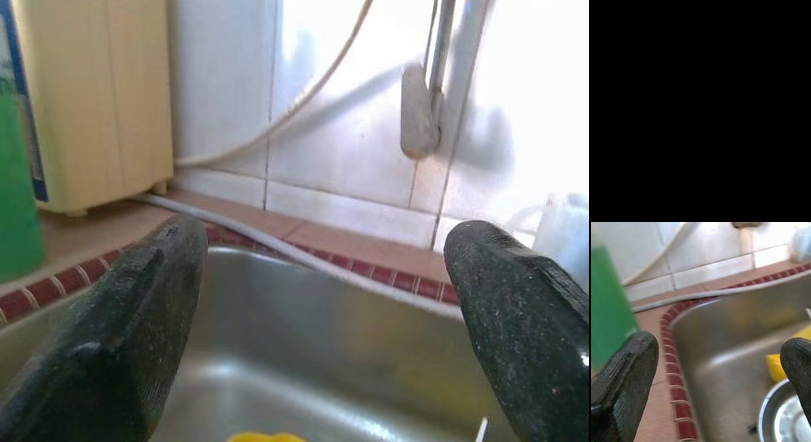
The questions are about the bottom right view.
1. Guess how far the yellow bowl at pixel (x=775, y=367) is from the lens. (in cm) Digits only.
31.9
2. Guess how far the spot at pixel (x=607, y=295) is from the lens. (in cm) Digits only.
17.2
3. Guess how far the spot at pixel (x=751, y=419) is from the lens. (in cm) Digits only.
33.3
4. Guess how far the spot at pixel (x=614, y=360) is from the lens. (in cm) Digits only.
7.2
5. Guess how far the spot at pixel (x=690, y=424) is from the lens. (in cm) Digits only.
17.1
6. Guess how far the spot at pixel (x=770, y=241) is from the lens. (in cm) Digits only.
44.9
